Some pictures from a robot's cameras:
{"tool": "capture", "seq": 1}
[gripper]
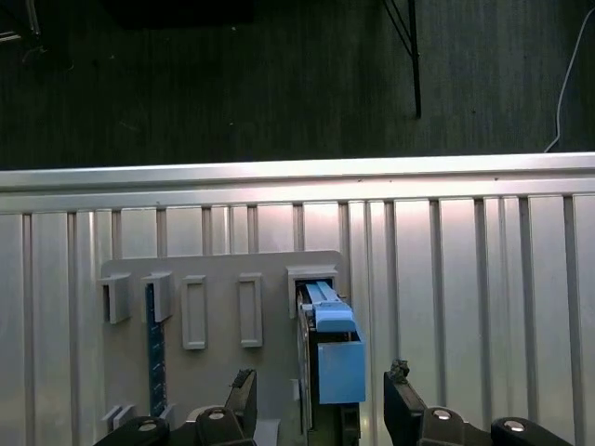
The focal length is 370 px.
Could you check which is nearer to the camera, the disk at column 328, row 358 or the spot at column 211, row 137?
The disk at column 328, row 358.
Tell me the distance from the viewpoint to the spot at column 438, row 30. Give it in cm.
116.7 cm.
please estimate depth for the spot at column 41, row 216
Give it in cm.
31.7 cm.
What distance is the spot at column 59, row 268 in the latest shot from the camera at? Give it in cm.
31.6 cm.
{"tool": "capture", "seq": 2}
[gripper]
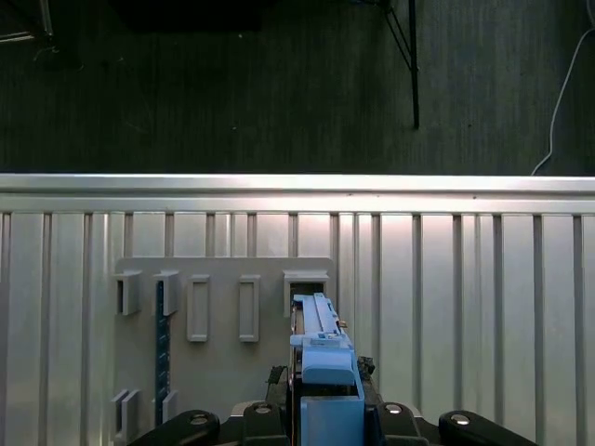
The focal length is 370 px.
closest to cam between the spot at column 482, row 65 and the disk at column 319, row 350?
The disk at column 319, row 350.
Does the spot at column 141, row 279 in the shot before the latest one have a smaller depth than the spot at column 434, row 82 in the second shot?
Yes.
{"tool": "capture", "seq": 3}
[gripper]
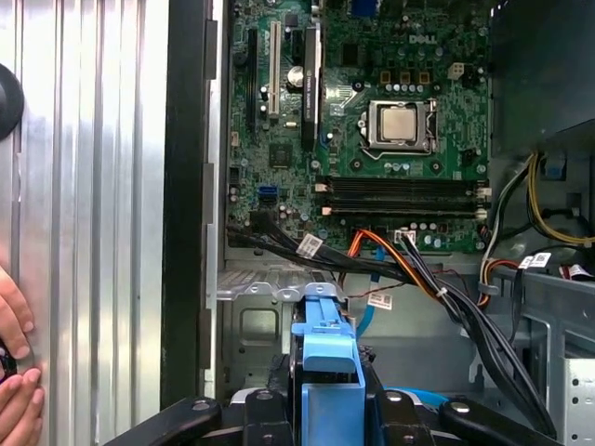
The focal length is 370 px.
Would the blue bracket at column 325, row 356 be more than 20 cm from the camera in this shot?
No.
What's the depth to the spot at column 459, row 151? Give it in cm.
34.6 cm.
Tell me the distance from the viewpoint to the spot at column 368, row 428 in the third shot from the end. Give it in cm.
31.6 cm.
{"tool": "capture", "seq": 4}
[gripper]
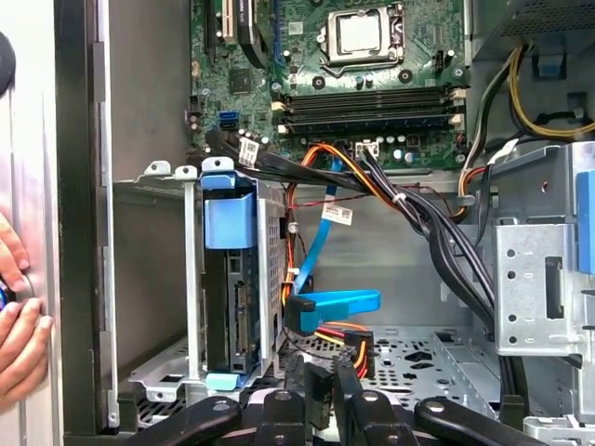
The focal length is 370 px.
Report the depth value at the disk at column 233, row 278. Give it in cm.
19.8 cm.
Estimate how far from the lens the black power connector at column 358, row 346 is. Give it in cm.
18.8 cm.
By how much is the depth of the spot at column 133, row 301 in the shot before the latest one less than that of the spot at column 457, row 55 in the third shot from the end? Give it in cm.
85.0 cm.
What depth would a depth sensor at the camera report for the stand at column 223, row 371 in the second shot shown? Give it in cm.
34.0 cm.
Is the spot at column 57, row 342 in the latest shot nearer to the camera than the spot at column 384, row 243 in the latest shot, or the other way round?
The spot at column 384, row 243 in the latest shot.
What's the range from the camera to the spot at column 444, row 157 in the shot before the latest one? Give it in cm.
34.5 cm.
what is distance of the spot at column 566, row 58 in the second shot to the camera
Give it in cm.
122.6 cm.
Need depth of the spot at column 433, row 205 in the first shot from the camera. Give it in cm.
32.4 cm.
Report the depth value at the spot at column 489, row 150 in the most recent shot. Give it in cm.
31.2 cm.
